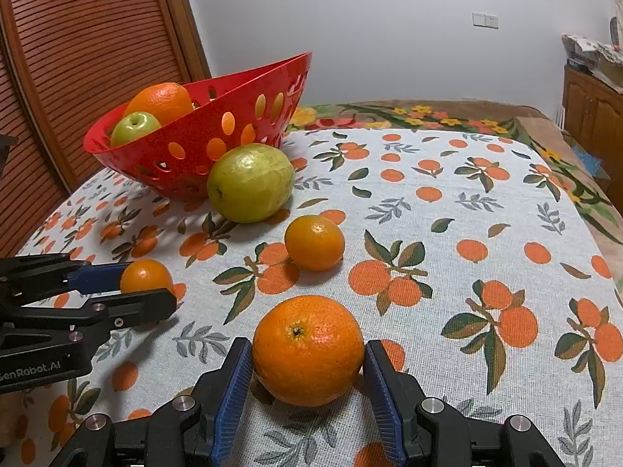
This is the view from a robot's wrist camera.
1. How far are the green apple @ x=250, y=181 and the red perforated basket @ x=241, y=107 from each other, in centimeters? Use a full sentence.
Taking depth into account, the green apple @ x=250, y=181 and the red perforated basket @ x=241, y=107 are 5.6 centimeters apart.
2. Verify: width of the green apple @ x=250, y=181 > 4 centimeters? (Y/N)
Y.
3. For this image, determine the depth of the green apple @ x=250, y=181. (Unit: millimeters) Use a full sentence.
The green apple @ x=250, y=181 is at a depth of 194 millimeters.
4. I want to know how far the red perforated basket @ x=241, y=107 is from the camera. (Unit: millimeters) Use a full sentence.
Along the camera's viewing axis, the red perforated basket @ x=241, y=107 is 189 millimeters out.
